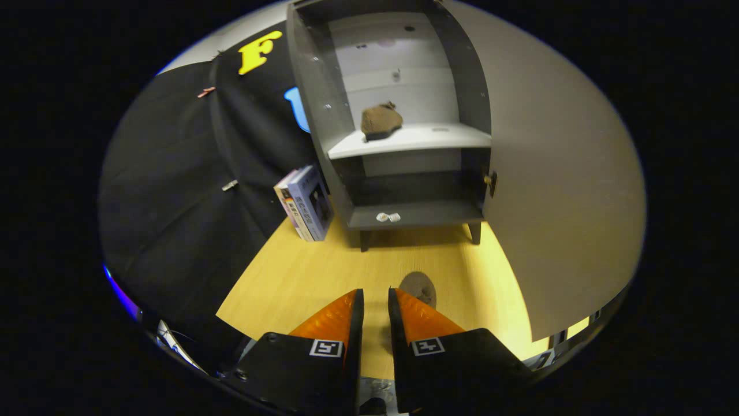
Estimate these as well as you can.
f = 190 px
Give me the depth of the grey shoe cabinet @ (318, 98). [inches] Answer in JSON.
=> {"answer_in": 12}
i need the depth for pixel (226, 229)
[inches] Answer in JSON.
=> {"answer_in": 27}
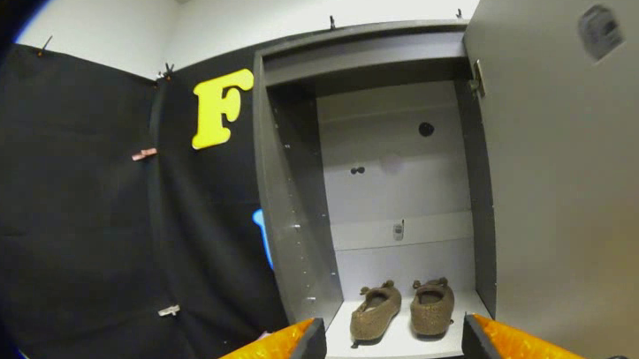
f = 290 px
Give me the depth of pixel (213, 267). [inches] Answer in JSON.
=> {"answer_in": 35}
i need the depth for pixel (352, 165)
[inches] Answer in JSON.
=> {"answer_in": 28}
